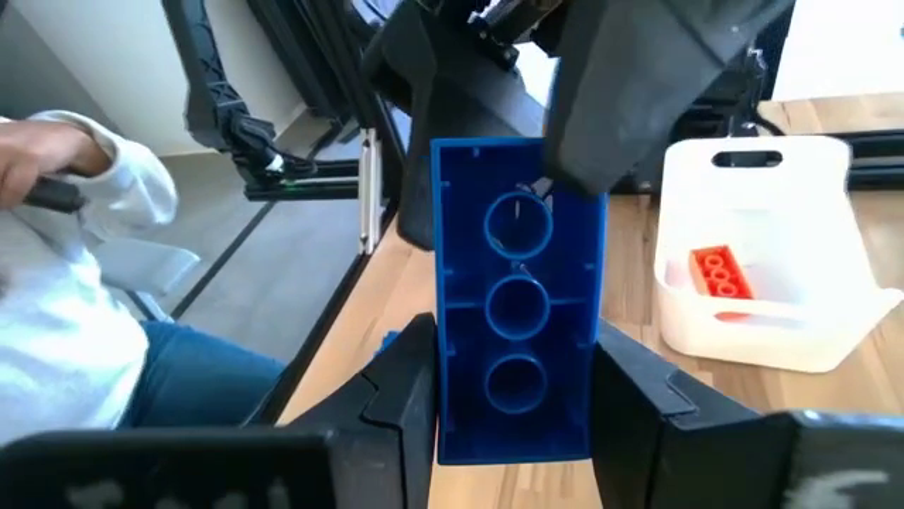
1. Which direction, right or left in the image, do you nudge the orange block @ <716, 275> to move it nearer the blue block @ <519, 235>?
left
2. Nudge the blue block @ <519, 235> a little leftward in the picture: are the orange block @ <716, 275> and the blue block @ <519, 235> then further apart or closer together?
further apart
3. Using a depth slice that isolates whichever of the blue block @ <519, 235> and the orange block @ <716, 275> is nearer, would the slice contain the orange block @ <716, 275>?
no
4. Sorting objects by depth in ascending order, with depth measured from the camera, which comes first, the orange block @ <716, 275> or the blue block @ <519, 235>?
the blue block
